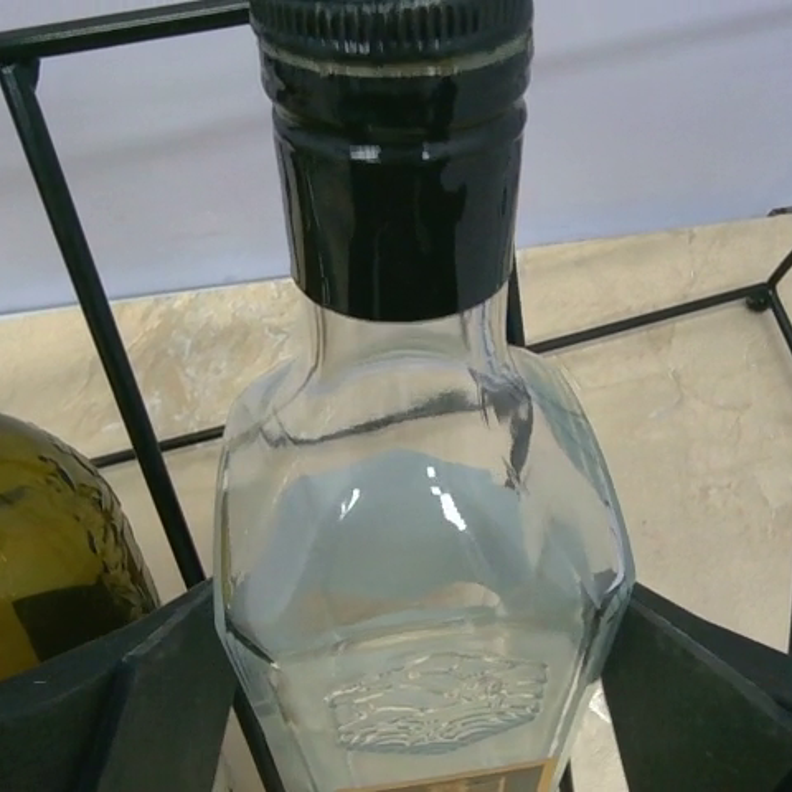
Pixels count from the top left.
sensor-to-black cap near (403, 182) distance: 8 centimeters.
